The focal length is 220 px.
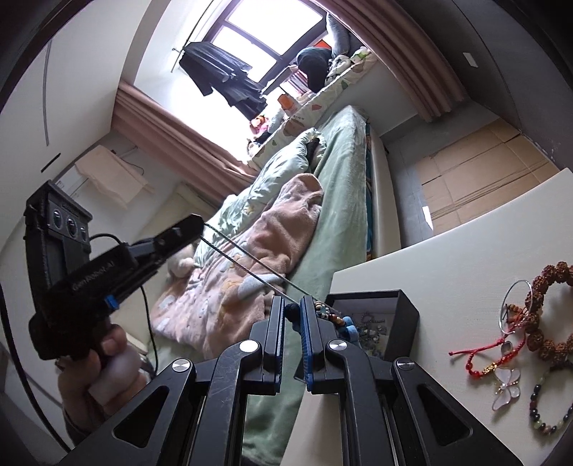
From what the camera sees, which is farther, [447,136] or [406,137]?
[406,137]

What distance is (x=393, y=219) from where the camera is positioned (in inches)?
30.55

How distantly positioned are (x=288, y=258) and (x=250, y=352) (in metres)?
0.432

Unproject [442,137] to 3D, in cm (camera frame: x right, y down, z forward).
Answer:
(93.3, -66.9, 99.0)

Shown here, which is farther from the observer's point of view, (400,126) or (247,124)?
(247,124)

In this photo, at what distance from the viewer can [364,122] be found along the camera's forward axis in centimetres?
116.0

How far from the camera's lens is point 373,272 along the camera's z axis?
0.312m

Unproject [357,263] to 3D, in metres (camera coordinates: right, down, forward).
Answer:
(0.147, 0.036, 0.465)

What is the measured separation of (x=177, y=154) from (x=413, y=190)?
2090 millimetres

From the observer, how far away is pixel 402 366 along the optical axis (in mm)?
62

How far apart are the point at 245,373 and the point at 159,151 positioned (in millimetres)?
2529

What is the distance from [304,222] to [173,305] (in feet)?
4.079

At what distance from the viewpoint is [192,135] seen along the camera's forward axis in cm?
176.9

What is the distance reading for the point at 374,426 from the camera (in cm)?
4.0

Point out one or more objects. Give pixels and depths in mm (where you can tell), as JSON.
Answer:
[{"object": "chain", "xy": [240, 266]}, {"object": "bench", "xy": [465, 251], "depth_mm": 204}, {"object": "jewelry box", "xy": [372, 315], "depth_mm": 263}, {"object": "black box", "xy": [405, 312], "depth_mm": 190}, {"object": "bed", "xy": [336, 200], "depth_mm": 573}]

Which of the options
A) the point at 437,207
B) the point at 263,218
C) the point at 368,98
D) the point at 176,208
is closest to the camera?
the point at 263,218

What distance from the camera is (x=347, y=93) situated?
49.56 inches

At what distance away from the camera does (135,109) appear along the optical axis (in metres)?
1.496
